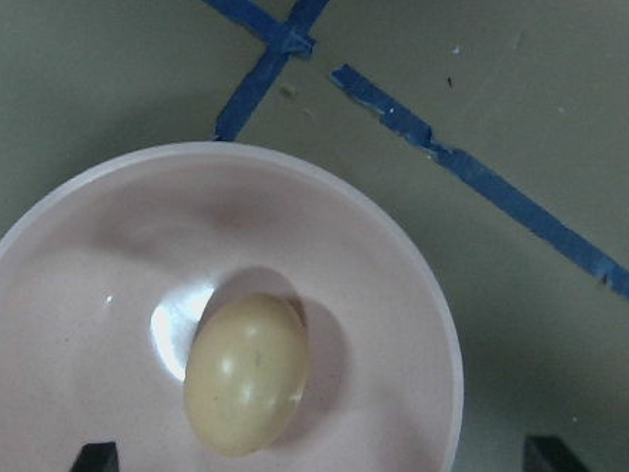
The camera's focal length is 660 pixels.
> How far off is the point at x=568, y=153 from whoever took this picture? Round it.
Roughly 0.26 m
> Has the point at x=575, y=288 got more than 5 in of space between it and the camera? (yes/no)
Yes
